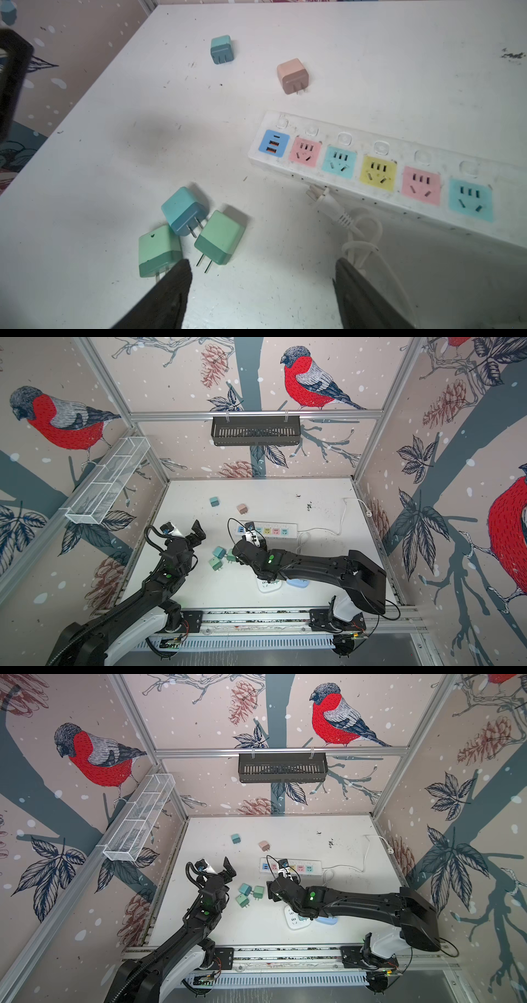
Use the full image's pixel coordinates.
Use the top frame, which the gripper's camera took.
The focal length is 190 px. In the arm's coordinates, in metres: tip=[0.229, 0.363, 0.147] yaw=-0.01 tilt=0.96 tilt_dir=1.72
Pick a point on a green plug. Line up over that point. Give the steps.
Green plug: pixel (219, 238)
Spot straight below the gripper: (286, 264)
Offset right in the picture ≈ -0.071 m
Offset up in the picture ≈ 0.025 m
Picture right, in the arm's axes = (cos(yaw), sin(yaw)) = (cos(-0.01), sin(-0.01)) = (1.000, -0.010)
Picture up, in the arm's axes = (-sin(yaw), cos(yaw)) = (0.010, 1.000)
Move = offset right * picture right + offset up * picture up = -0.071 * (1.000, -0.010) + 0.025 * (0.010, 1.000) = (-0.071, 0.026) m
Goal = tip + move = (0.229, 0.363) + (-0.071, 0.026) = (0.158, 0.389) m
Length of the move = sqrt((-0.071)^2 + 0.026^2) = 0.076 m
Lined up already (within 0.02 m)? 0.076 >= 0.02, so no
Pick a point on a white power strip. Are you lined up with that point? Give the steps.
White power strip: pixel (371, 167)
Spot straight below the gripper: (286, 264)
Offset right in the picture ≈ 0.106 m
Offset up in the picture ≈ 0.092 m
Picture right, in the arm's axes = (cos(yaw), sin(yaw)) = (cos(-0.01), sin(-0.01)) = (1.000, -0.010)
Picture up, in the arm's axes = (-sin(yaw), cos(yaw)) = (0.010, 1.000)
Move = offset right * picture right + offset up * picture up = 0.106 * (1.000, -0.010) + 0.092 * (0.010, 1.000) = (0.107, 0.091) m
Goal = tip + move = (0.229, 0.363) + (0.107, 0.091) = (0.336, 0.454) m
Length of the move = sqrt(0.107^2 + 0.091^2) = 0.140 m
Lined up (within 0.02 m)? 0.140 >= 0.02, so no
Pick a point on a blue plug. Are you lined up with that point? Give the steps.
Blue plug: pixel (183, 209)
Spot straight below the gripper: (286, 264)
Offset right in the picture ≈ -0.122 m
Offset up in the picture ≈ 0.058 m
Picture right, in the arm's axes = (cos(yaw), sin(yaw)) = (cos(-0.01), sin(-0.01)) = (1.000, -0.010)
Picture up, in the arm's axes = (-sin(yaw), cos(yaw)) = (0.010, 1.000)
Move = offset right * picture right + offset up * picture up = -0.122 * (1.000, -0.010) + 0.058 * (0.010, 1.000) = (-0.121, 0.059) m
Goal = tip + move = (0.229, 0.363) + (-0.121, 0.059) = (0.108, 0.422) m
Length of the move = sqrt((-0.121)^2 + 0.059^2) = 0.135 m
Lined up (within 0.02 m)? 0.135 >= 0.02, so no
